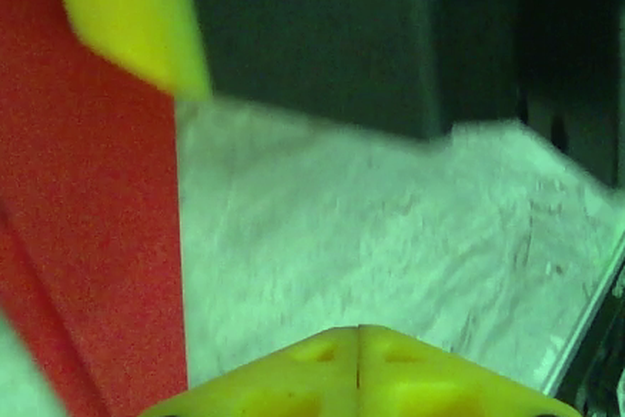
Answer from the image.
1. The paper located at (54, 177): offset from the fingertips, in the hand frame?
Looks like 5.6 cm left, 2.1 cm up and 2.3 cm forward.
